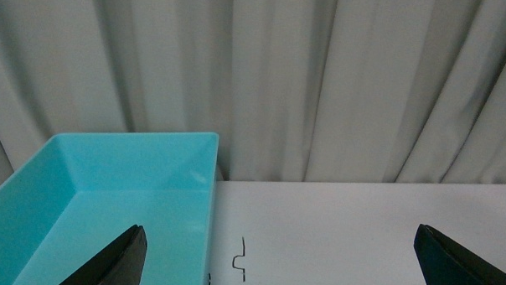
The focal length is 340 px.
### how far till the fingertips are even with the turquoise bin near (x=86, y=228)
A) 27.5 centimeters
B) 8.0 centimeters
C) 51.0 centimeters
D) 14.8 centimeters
A

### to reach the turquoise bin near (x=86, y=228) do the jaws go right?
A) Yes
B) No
B

